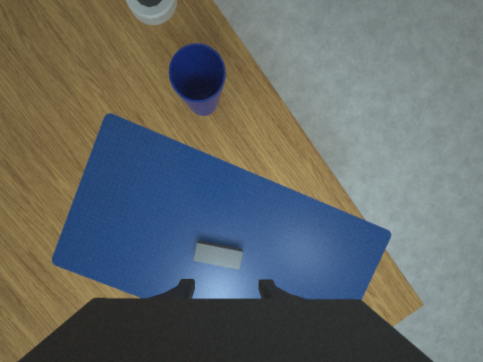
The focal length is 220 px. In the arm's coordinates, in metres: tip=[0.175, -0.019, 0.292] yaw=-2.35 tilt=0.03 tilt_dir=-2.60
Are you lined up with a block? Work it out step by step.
Block: pixel (218, 255)
Spot straight below the gripper: (222, 218)
Gap right in the picture ~ -0.007 m
Gap up in the picture ~ -0.068 m
Picture right, in the arm's axes = (cos(yaw), sin(yaw)) = (cos(-2.35), sin(-2.35)) = (-0.703, -0.711)
Picture up, in the arm's axes = (-sin(yaw), cos(yaw)) = (0.711, -0.703)
Move = gap right * picture right + gap up * picture up = -0.007 * (-0.703, -0.711) + (-0.068) * (0.711, -0.703) = (-0.043, 0.053) m
Goal = tip + move = (0.175, -0.019) + (-0.043, 0.053) = (0.132, 0.034) m
Length of the move = sqrt((-0.043)**2 + 0.053**2) = 0.068 m
Lined up (within 0.02 m)? 0.068 >= 0.02, so no
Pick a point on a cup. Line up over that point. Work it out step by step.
Cup: pixel (198, 77)
Spot straight below the gripper: (222, 218)
Gap right in the picture ~ -0.044 m
Gap up in the picture ~ 0.254 m
Picture right, in the arm's axes = (cos(yaw), sin(yaw)) = (cos(-2.35), sin(-2.35)) = (-0.703, -0.711)
Picture up, in the arm's axes = (-sin(yaw), cos(yaw)) = (0.711, -0.703)
Move = gap right * picture right + gap up * picture up = -0.044 * (-0.703, -0.711) + 0.254 * (0.711, -0.703) = (0.212, -0.147) m
Goal = tip + move = (0.175, -0.019) + (0.212, -0.147) = (0.387, -0.166) m
Length of the move = sqrt(0.212**2 + (-0.147)**2) = 0.258 m
Lined up before moving (within 0.02 m)? 0.258 >= 0.02, so no
